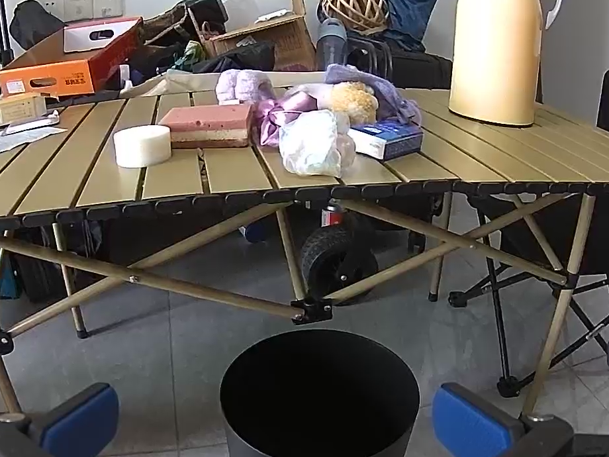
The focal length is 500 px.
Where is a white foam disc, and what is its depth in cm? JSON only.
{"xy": [143, 146], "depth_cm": 47.8}
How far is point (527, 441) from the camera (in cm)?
8.3
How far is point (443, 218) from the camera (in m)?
1.045
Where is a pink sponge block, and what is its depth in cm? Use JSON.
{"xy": [212, 126], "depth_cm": 52.3}
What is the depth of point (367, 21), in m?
1.229
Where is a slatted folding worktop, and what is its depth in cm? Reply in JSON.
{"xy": [512, 161], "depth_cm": 51.2}
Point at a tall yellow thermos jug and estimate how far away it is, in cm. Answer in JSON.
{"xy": [499, 29], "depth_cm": 60.8}
